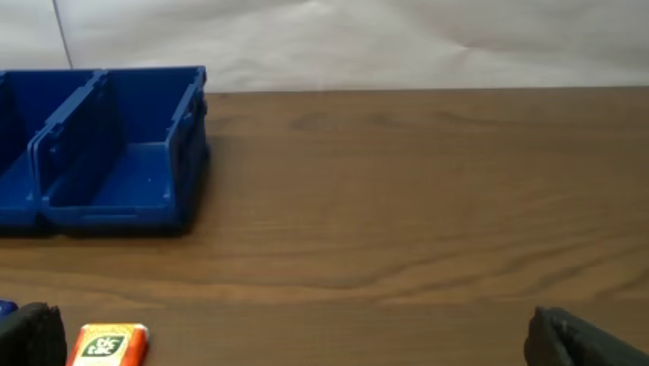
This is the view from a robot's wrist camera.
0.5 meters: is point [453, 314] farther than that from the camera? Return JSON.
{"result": false}

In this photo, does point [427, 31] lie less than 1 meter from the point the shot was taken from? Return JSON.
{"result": true}

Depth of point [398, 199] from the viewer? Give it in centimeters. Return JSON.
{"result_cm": 42.5}

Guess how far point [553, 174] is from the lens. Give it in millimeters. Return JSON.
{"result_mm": 460}

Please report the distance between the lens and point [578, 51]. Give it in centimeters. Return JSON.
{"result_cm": 59.0}

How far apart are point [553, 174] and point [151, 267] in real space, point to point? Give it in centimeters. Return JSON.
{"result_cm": 35.3}

